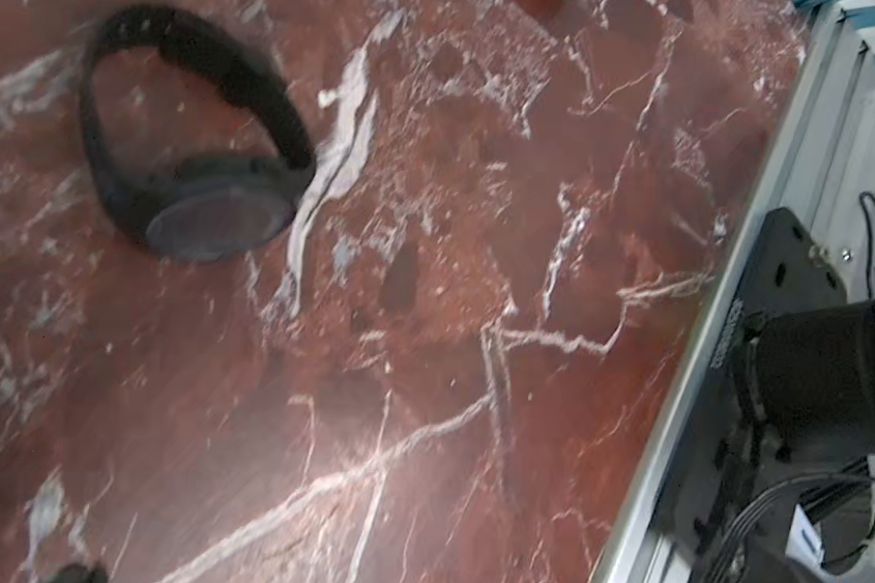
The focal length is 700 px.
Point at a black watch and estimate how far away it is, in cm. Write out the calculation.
Location: (217, 204)
Endpoints: (155, 4), (230, 255)
Apparent size = √((230 − 155)² + (255 − 4)²) = 262 px
Physical size ≈ 7.8 cm
Depth = focal length × physical size ÷ apparent size = 700 × 7.8 ÷ 262 = 20.8 cm
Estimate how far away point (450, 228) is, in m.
0.28
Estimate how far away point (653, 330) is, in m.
0.33
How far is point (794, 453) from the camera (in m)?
0.32
